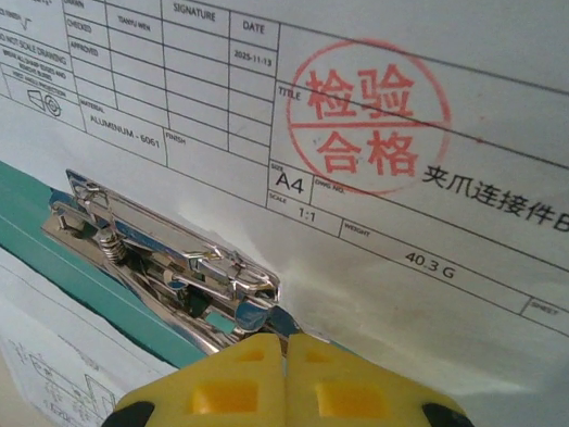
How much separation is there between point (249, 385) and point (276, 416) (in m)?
0.01

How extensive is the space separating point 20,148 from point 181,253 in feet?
0.23

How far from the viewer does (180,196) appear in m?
0.10

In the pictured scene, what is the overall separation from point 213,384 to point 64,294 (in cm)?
13.1

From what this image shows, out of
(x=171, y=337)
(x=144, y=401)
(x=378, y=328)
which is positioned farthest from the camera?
(x=171, y=337)

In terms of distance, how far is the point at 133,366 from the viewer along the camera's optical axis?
0.17 m

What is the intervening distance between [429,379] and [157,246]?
77 mm

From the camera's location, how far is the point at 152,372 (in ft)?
0.55

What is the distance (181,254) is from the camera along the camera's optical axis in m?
0.12

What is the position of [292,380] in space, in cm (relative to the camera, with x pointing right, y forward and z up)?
(0.1, 7.1, -2.8)

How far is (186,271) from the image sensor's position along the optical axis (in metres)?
0.12

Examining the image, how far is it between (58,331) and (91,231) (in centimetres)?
9.5

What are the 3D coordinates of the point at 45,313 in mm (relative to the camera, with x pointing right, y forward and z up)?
(-112, 199, -47)

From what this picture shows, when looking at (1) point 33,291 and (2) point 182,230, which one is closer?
(2) point 182,230

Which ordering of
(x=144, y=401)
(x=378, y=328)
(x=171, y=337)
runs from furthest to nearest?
(x=171, y=337) → (x=378, y=328) → (x=144, y=401)

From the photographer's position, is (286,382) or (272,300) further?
(272,300)

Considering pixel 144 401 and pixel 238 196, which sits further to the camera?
pixel 238 196

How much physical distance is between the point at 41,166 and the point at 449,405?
0.13 metres

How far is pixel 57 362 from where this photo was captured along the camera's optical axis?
225mm

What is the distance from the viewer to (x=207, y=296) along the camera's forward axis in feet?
0.39

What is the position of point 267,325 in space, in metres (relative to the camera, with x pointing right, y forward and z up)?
(-0.004, 0.110, -0.029)

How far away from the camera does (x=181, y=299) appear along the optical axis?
123 mm

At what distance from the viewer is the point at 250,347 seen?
8.4 cm
